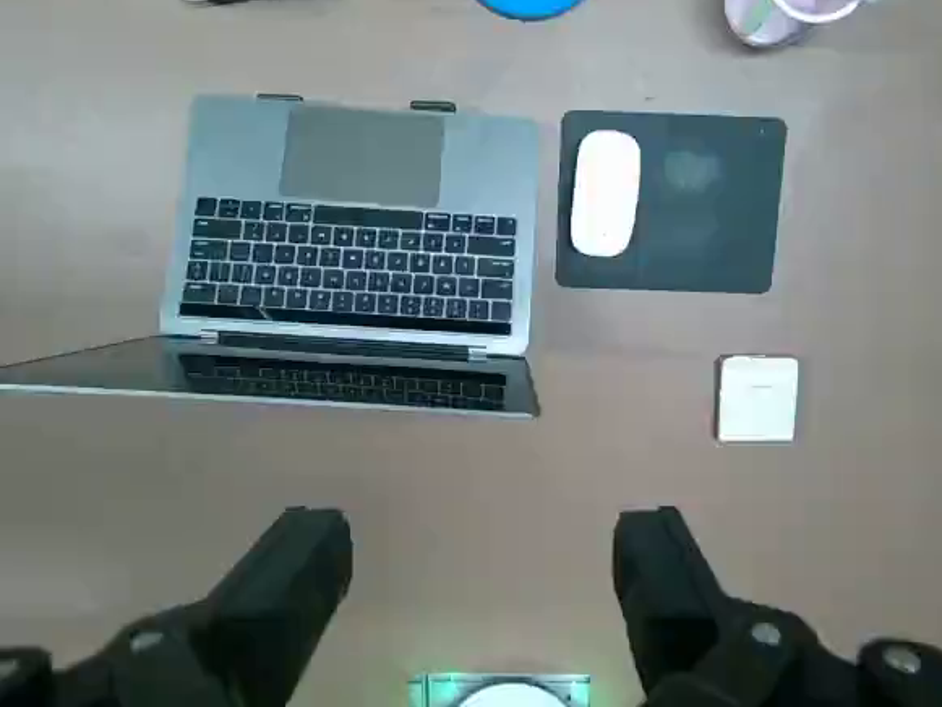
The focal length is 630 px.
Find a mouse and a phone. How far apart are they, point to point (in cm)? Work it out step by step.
Mouse: pixel (605, 190), depth ≈ 56.1 cm
Phone: pixel (759, 401), depth ≈ 60.8 cm
Offset across the image ≈ 24.9 cm
Depth offset = 60.8 - 56.1 = 4.7 cm
Distance = sqrt(offset across the image^2 + depth offset^2) = sqrt(24.9^2 + 4.7^2) = 25.3 cm
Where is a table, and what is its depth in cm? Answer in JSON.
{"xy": [908, 578], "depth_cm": 65.9}
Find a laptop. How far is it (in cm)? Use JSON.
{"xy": [359, 253], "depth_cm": 52.9}
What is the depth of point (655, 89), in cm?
56.8
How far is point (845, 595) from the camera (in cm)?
66.3
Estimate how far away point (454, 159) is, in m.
0.543
